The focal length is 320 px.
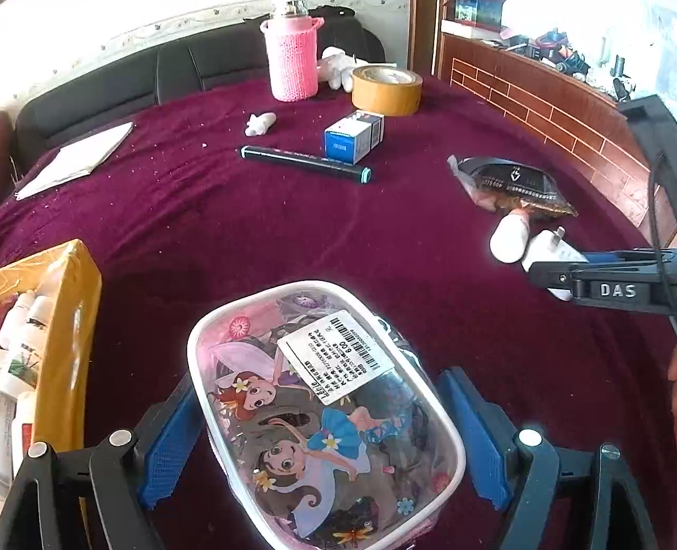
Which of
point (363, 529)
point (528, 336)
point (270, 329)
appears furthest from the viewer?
point (528, 336)

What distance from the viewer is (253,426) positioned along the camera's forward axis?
0.08 meters

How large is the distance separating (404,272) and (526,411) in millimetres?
123

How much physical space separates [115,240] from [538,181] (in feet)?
1.32

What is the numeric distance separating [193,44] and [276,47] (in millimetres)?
1044

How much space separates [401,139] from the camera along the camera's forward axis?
36.6 centimetres

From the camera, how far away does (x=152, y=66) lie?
0.99 meters

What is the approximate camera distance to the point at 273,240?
9.49 inches

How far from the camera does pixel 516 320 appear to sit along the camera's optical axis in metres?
0.19

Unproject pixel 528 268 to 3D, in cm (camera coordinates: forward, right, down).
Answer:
(21.1, 14.3, -0.6)

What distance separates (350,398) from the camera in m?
0.09

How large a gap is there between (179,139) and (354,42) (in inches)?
50.26

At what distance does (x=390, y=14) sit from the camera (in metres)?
1.33

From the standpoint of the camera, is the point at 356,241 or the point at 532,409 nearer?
the point at 532,409

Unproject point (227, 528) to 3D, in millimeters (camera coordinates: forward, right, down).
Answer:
(110, -51, 119)

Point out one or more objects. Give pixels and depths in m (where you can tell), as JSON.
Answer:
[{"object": "notebook", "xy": [75, 160], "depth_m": 0.374}, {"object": "tape roll", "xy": [387, 89], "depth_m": 0.395}, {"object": "clear pouch", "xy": [321, 403]}, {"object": "yellow box", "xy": [75, 309], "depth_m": 0.162}, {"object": "small blue-white box", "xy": [353, 139], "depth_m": 0.298}, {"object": "black pen", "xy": [305, 162], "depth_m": 0.305}]

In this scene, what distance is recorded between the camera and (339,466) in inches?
3.12

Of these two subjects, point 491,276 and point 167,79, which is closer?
point 491,276
